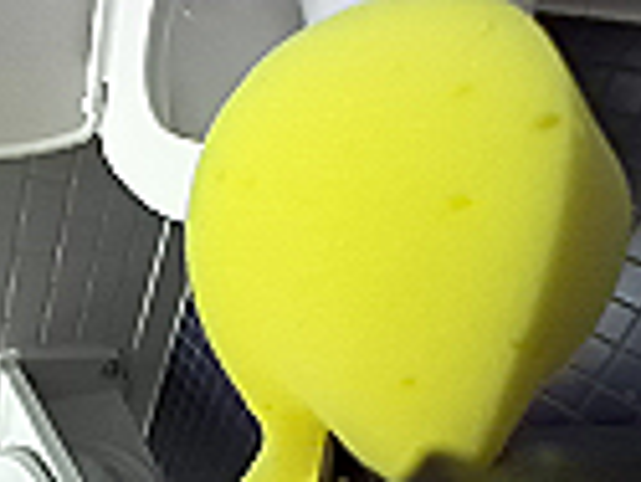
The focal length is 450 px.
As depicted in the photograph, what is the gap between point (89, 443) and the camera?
0.966 m

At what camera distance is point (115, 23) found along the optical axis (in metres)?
0.527

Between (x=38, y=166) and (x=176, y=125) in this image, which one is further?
(x=38, y=166)

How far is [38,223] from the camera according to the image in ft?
2.794

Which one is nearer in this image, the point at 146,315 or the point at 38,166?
the point at 38,166

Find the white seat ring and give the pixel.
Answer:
(141, 125)

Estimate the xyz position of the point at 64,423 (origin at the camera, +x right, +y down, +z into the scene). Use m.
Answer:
(-0.583, 0.415, 0.979)

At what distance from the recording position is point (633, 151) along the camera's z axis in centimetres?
55.9

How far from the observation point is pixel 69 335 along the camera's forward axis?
1.002 metres

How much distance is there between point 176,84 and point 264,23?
13.7 cm

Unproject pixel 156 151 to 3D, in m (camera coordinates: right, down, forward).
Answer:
(-0.174, -0.095, 0.465)

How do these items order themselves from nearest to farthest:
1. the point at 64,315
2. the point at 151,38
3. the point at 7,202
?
1. the point at 151,38
2. the point at 7,202
3. the point at 64,315

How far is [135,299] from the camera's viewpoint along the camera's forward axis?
3.589ft

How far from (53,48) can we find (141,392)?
0.979m

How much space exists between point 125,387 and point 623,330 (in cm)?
109.8

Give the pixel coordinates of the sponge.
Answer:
(402, 243)

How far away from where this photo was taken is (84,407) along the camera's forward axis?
1.034 m

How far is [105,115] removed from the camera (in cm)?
54.5

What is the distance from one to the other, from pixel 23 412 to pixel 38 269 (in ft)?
0.917
